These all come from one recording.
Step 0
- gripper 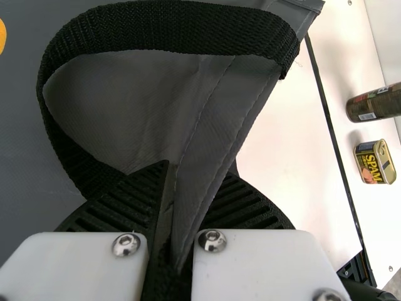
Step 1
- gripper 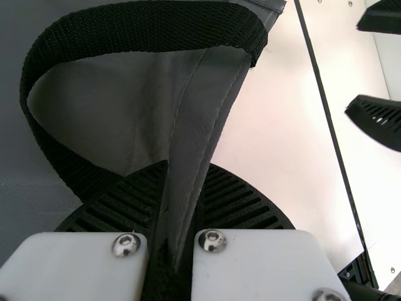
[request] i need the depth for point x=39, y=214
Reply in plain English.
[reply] The camera is 208 millimetres from point x=39, y=214.
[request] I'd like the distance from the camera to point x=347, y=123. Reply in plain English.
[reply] About 556 millimetres from the camera.
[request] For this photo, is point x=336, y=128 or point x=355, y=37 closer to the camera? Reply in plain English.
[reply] Point x=336, y=128 is closer.
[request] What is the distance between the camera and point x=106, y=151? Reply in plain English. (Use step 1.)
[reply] The depth is 227 millimetres.
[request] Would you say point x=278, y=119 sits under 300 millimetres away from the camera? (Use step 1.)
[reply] no
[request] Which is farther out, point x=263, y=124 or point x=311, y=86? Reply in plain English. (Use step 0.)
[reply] I think point x=311, y=86.
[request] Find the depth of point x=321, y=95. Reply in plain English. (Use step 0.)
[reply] Close to 523 millimetres.
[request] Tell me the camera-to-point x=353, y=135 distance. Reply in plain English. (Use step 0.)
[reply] It's 566 millimetres away.
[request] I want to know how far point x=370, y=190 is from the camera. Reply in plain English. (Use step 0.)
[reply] Maybe 578 millimetres.
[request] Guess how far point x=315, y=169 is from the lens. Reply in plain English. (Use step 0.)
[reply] The depth is 482 millimetres.
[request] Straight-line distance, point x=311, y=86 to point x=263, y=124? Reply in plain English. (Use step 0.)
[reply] approx 170 millimetres
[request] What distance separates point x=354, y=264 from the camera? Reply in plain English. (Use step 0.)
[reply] 519 millimetres.
